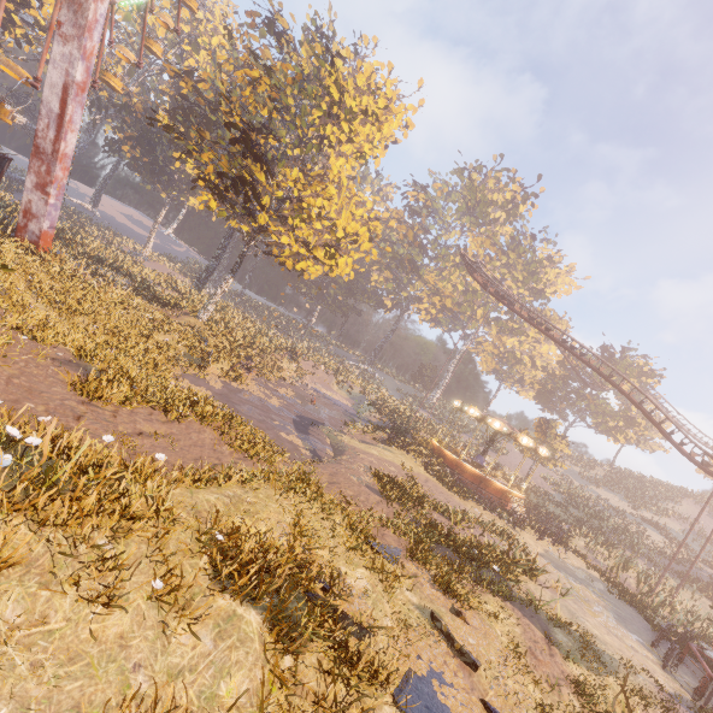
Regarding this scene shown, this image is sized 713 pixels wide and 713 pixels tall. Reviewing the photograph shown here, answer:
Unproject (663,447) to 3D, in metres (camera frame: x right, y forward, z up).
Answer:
(49.63, 62.98, -14.86)

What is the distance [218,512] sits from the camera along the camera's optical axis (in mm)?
6048

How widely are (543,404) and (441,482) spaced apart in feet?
155

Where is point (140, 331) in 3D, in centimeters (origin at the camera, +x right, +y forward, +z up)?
(-951, 1678, 106)

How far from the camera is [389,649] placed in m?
5.90

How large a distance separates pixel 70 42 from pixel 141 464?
65.5ft

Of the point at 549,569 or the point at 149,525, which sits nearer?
the point at 149,525

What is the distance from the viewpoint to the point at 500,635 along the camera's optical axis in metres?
8.61

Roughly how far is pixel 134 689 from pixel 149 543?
64.5 inches

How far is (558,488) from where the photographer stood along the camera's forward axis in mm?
44626

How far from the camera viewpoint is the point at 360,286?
70.1 metres

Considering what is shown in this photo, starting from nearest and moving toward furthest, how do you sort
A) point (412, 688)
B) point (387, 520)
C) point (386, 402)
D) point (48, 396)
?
point (412, 688) → point (48, 396) → point (387, 520) → point (386, 402)

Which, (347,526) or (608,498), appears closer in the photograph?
(347,526)

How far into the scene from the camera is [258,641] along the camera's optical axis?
4.88m

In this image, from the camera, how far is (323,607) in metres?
6.08

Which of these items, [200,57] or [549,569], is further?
[200,57]

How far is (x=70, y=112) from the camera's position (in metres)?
17.5

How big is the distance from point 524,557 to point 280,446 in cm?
999

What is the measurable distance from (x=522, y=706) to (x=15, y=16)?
55.5m

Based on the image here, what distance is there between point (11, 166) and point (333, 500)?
86.3 m

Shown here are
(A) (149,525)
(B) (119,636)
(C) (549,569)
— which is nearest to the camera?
(B) (119,636)

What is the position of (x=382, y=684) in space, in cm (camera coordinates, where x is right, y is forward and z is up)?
(38, 561, -490)

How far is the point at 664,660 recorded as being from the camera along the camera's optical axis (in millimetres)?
13252
